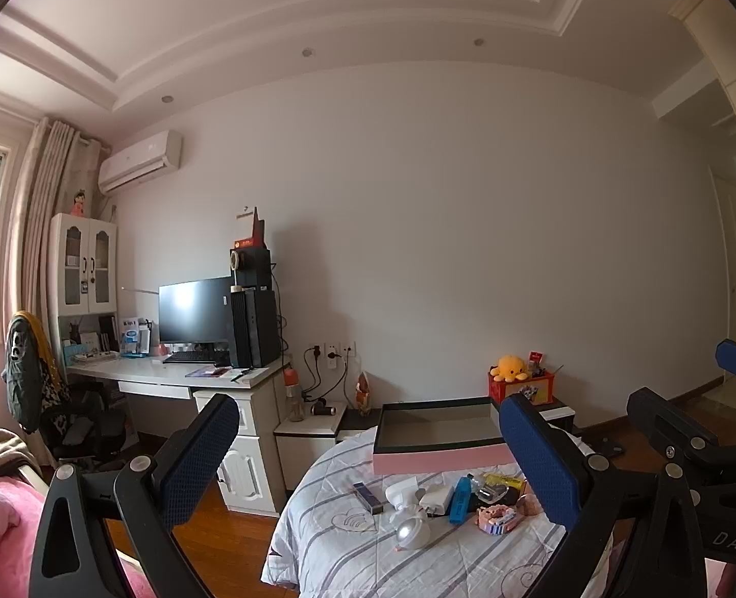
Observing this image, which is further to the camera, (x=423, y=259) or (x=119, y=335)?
(x=119, y=335)

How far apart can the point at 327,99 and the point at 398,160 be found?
65.4 centimetres

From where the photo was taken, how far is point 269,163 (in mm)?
1738

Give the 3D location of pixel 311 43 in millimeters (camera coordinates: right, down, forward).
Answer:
(-337, -1535, 1400)

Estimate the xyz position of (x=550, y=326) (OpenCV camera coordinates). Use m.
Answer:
(1.052, 0.157, 1.594)

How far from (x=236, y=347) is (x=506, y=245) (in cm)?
150.0

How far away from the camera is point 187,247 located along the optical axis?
178.2cm

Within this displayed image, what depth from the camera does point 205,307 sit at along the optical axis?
158.9 centimetres

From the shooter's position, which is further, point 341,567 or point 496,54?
point 496,54

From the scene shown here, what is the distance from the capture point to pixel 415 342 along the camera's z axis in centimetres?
165.6

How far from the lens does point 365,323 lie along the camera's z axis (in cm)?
167.7

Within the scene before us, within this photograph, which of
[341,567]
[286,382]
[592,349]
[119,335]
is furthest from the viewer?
[119,335]

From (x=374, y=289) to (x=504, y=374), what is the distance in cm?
81.1

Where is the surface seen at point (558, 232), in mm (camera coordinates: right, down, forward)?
(1125, -398, 1593)

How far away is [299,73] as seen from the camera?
67.33 inches

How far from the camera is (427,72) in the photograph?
1653 mm

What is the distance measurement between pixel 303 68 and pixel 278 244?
4.038 feet

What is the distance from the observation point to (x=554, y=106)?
1.581m

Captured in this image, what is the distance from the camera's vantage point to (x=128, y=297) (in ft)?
6.023

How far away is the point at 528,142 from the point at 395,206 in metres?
0.976

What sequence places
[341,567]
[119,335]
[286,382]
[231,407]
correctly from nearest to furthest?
[231,407] < [341,567] < [286,382] < [119,335]

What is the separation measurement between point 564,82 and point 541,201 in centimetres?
110.3

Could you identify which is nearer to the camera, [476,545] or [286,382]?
[476,545]
